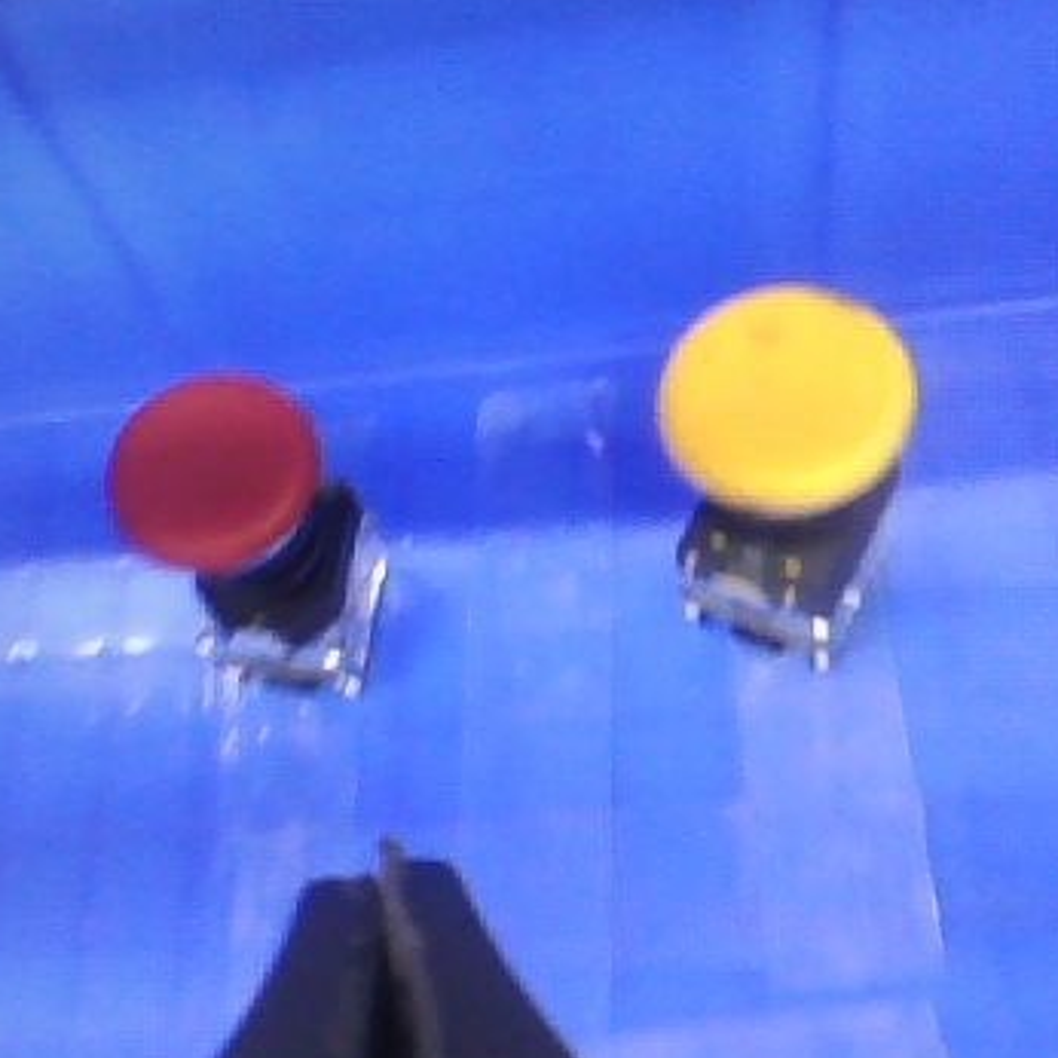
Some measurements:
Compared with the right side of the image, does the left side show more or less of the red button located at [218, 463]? More.
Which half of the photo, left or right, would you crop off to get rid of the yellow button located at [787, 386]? Right.
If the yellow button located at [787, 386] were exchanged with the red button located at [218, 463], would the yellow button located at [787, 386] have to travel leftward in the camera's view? Yes.
